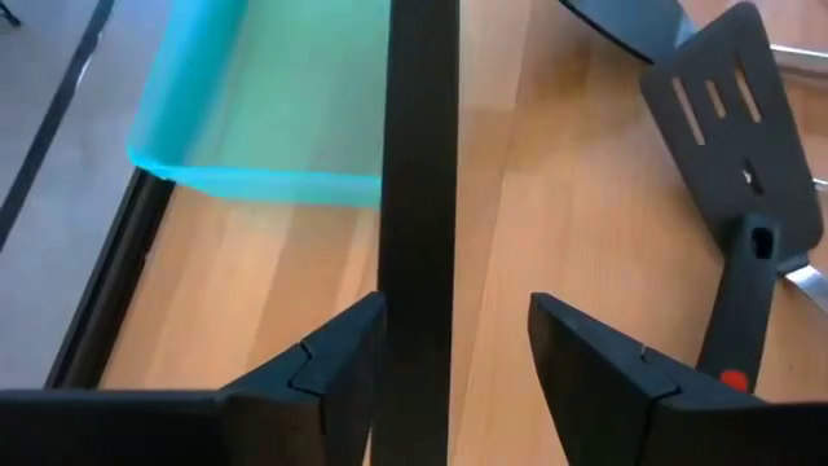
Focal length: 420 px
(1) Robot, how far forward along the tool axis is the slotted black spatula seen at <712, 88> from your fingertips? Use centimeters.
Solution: 16.9 cm
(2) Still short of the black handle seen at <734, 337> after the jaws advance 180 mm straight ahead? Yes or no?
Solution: no
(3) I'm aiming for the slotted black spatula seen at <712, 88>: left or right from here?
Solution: right
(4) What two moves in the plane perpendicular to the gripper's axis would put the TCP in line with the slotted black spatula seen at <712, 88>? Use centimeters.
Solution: right: 16.7 cm, up: 5.4 cm
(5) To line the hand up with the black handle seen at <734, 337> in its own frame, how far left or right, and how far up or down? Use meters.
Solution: right: 0.152 m, down: 0.065 m
